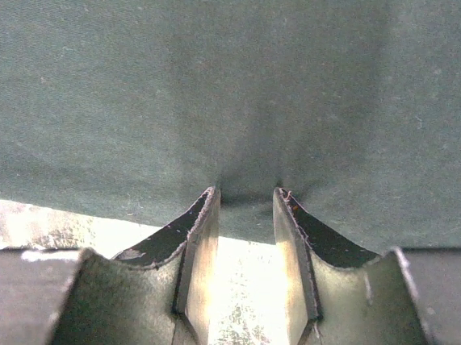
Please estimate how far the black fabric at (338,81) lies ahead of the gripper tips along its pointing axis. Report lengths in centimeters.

2.2 cm

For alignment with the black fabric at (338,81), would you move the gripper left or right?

right

